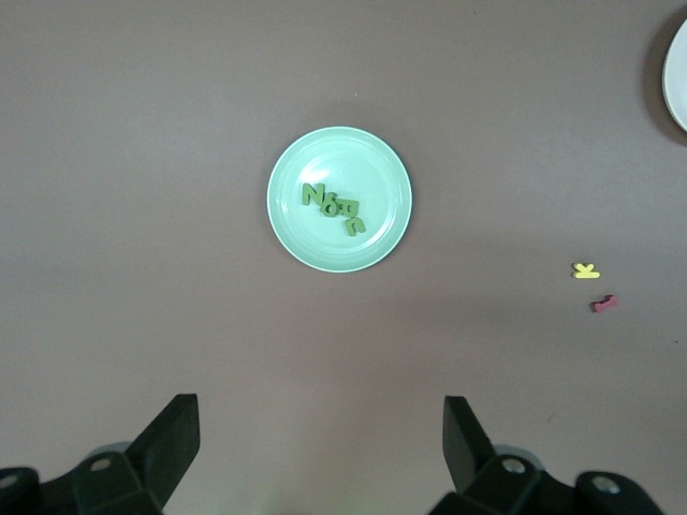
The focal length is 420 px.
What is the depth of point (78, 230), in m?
0.617
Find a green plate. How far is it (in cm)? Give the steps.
Pixel: (339, 166)
Opposite edges: (267, 199), (411, 199)
Size in pixels = 411 - 267 = 144 px
Physical size: about 19.9 cm
Distance = focal length * physical size / size in pixels = 420 * 19.9 / 144 = 58.0 cm
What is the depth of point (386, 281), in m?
0.616
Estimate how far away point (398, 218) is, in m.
0.582
